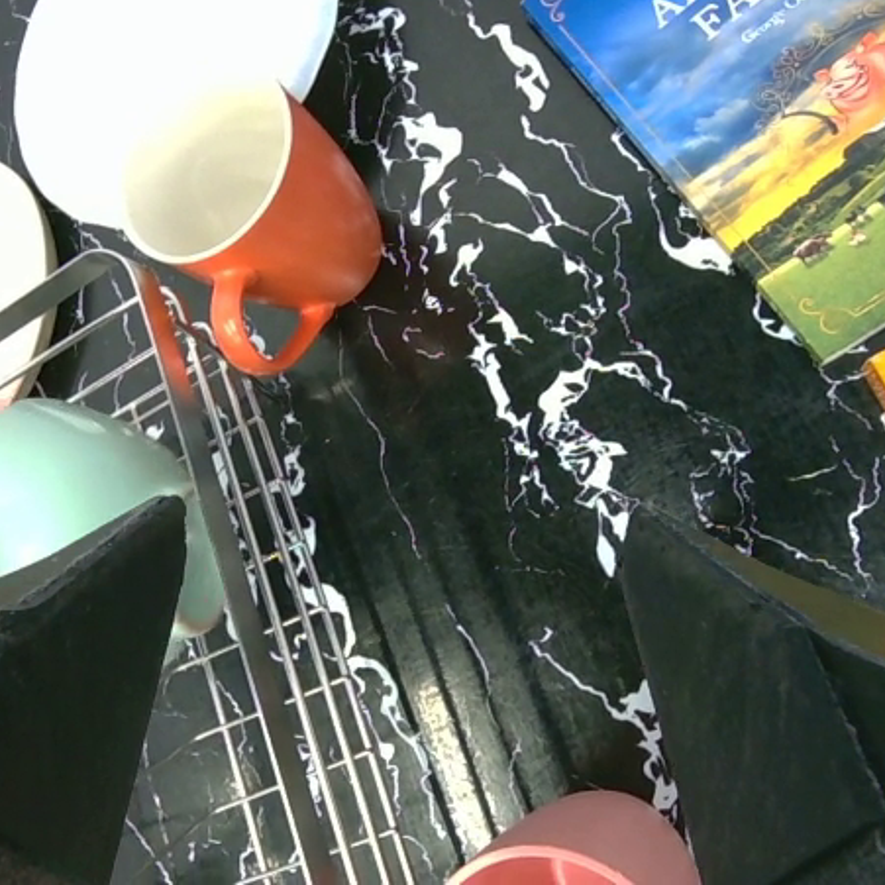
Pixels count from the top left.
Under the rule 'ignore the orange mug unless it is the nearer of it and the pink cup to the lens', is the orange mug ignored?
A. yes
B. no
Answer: A
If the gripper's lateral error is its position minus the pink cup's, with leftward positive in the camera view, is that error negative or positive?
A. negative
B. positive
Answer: B
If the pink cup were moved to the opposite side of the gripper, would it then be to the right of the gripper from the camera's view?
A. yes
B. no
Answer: B
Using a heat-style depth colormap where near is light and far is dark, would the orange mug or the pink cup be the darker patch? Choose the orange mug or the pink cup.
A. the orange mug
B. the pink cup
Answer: A
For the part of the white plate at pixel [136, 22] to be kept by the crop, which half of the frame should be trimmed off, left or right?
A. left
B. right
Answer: B
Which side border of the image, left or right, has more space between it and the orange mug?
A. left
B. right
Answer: B
